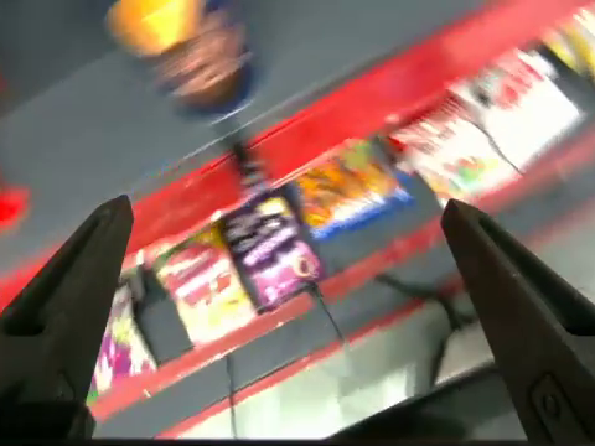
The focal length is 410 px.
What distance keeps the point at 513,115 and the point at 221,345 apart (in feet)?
1.88

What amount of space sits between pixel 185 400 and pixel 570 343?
101.4 cm

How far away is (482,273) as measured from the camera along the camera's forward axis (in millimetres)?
108

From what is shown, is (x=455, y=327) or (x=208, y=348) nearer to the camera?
(x=208, y=348)

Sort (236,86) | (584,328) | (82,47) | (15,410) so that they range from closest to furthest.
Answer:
(15,410), (584,328), (236,86), (82,47)

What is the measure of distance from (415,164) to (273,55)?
0.42m

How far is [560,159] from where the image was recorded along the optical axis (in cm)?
67.7

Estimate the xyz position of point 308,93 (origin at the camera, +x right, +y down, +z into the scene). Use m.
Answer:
(0.006, -0.083, 0.264)

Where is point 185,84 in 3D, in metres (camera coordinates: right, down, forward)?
(-0.068, -0.083, 0.241)

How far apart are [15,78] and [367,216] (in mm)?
477

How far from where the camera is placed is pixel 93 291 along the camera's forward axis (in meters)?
0.09

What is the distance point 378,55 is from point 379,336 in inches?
33.98

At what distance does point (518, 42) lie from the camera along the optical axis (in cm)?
28.6

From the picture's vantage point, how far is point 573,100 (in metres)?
0.69

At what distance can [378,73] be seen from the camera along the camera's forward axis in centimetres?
26.5

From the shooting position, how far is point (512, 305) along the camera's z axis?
3.77 inches

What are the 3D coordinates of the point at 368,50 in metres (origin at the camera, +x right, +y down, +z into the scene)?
(0.045, -0.111, 0.268)

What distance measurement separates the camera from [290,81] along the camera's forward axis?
0.27 meters

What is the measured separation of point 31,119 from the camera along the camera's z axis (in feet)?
1.00

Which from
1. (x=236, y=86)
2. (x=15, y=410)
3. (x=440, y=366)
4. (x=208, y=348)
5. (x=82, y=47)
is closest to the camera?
(x=15, y=410)

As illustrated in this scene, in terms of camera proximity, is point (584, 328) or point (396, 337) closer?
point (584, 328)

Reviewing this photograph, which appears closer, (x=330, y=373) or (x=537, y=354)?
(x=537, y=354)

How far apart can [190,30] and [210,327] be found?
50.1 centimetres
